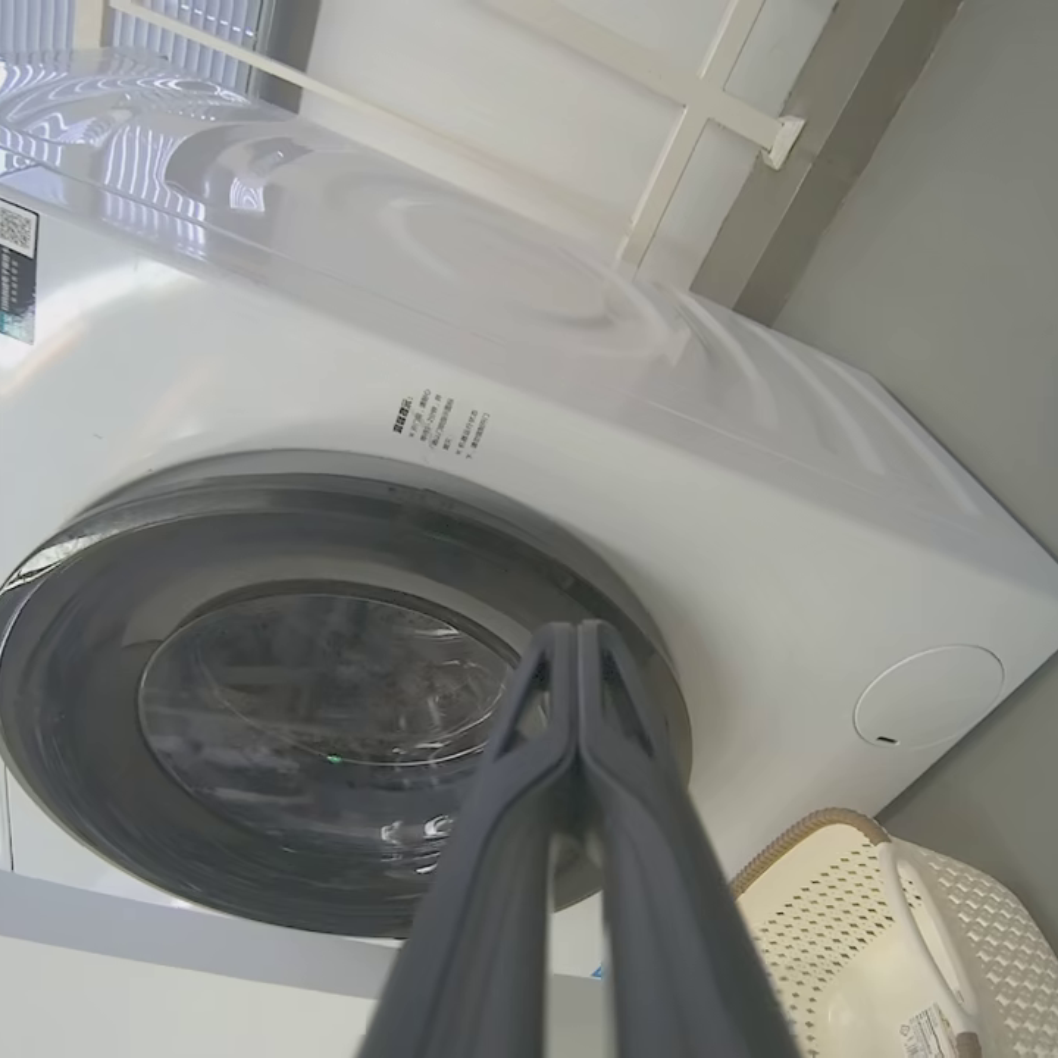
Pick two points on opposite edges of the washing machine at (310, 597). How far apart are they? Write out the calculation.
Real size ≈ 60.4 cm
Endpoints: (188, 906), (470, 196)
Apparent size = √((470 - 188)² + (906 - 196)²) = 764 px
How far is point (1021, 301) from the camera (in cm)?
60.2
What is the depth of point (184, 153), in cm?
41.6
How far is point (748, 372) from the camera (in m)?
0.535
